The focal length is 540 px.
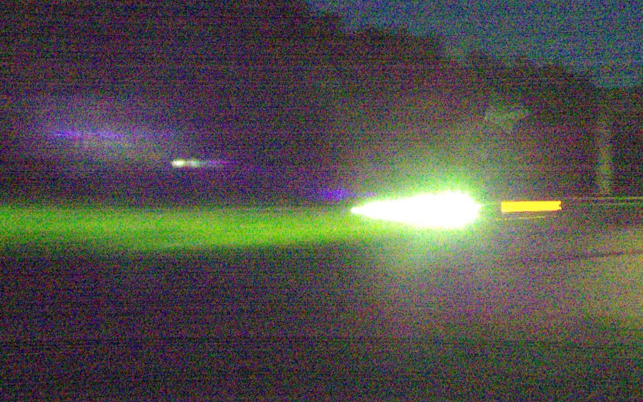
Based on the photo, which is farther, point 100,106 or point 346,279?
point 100,106

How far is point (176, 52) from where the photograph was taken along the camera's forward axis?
2710 centimetres

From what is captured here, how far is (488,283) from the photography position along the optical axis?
422 centimetres

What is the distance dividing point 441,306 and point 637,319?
97.1 inches

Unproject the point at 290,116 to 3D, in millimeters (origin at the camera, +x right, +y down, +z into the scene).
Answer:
(-1709, -4384, 29176)

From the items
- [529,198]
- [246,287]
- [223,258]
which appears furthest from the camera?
[529,198]

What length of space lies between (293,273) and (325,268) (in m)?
0.31

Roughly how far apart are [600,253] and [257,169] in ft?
81.6

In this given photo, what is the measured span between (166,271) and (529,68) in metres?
57.2

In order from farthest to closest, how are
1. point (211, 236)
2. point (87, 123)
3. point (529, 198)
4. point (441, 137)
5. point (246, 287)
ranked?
1. point (441, 137)
2. point (87, 123)
3. point (529, 198)
4. point (211, 236)
5. point (246, 287)

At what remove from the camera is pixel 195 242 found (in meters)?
3.55

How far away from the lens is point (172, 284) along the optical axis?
10.1 ft

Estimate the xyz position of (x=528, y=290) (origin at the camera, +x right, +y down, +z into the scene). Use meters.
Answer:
(1.61, 0.67, 4.43)

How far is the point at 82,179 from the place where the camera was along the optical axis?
2413cm

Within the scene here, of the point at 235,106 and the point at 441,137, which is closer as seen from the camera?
the point at 235,106

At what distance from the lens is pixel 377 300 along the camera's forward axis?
355 cm

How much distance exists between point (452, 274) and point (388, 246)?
1.60 ft

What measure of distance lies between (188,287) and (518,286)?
105 inches

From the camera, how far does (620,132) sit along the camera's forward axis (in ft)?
164

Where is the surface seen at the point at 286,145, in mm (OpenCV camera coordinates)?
(-1952, -2909, 29450)

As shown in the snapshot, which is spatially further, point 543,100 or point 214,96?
point 543,100

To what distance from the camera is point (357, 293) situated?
11.5ft

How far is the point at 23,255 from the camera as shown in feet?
9.60
